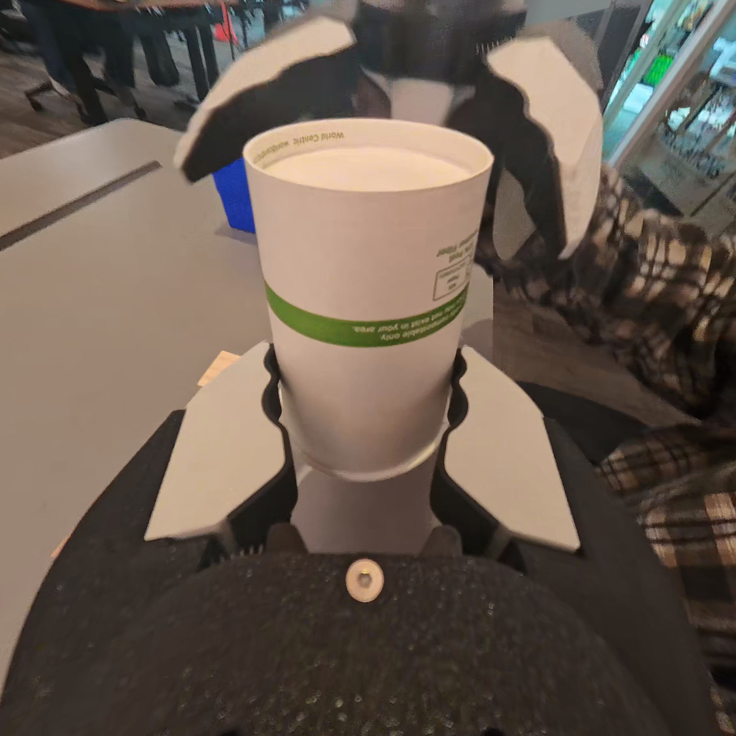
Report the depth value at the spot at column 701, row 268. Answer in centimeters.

23.7 cm.

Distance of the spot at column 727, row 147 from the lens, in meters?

2.149 m.

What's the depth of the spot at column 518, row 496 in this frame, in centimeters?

6.7 cm.

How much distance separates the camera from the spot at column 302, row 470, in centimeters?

25.6 cm.

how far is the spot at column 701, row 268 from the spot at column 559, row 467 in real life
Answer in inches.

11.2 in.

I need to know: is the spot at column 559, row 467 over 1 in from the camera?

Yes.

